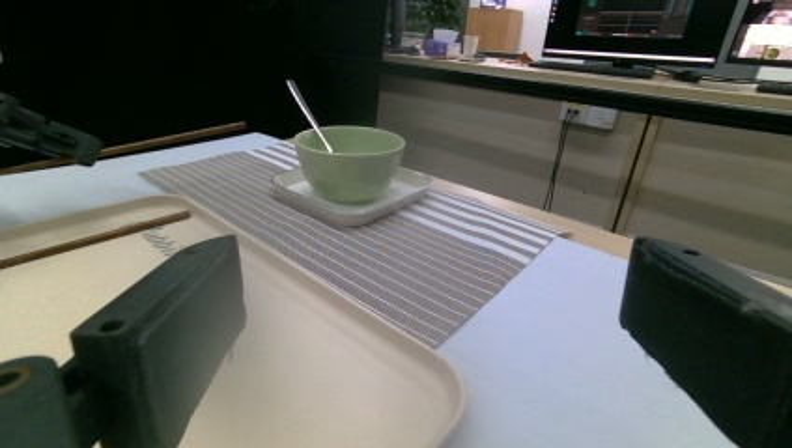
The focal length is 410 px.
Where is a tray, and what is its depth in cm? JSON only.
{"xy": [331, 381], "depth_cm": 22.7}
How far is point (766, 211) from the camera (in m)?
1.171
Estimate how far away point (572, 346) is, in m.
0.265
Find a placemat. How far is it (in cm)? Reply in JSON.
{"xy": [426, 262], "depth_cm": 35.3}
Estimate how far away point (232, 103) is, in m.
1.043
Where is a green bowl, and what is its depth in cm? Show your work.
Pixel: (350, 174)
Opposite edges: (301, 165), (398, 165)
Apparent size = 398 - 301 = 97 px
Physical size: about 10.1 cm
Depth = focal length * physical size / apparent size = 410 * 10.1 / 97 = 42.7 cm
